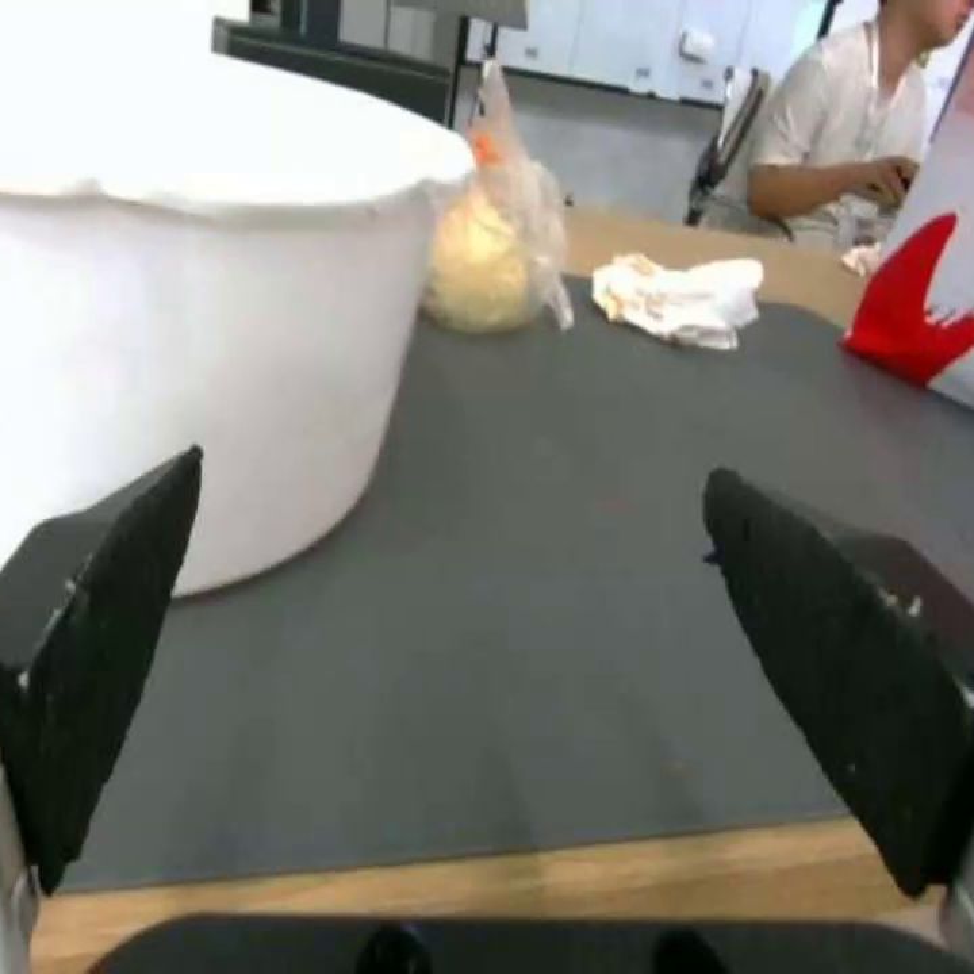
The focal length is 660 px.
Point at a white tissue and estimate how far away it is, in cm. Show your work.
Pixel: (700, 306)
Opposite edges: (592, 298), (755, 305)
Span in pixels = sqrt((755 - 592)^2 + (305 - 298)^2) = 163 px
Real span: about 10.1 cm
Distance from the camera = focal length * real span / span in pixels = 660 * 10.1 / 163 = 40.9 cm
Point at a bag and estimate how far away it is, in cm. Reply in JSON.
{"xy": [953, 315], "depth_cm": 43.1}
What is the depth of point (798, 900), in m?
0.162
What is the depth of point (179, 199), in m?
0.117
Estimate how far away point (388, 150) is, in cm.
24.6
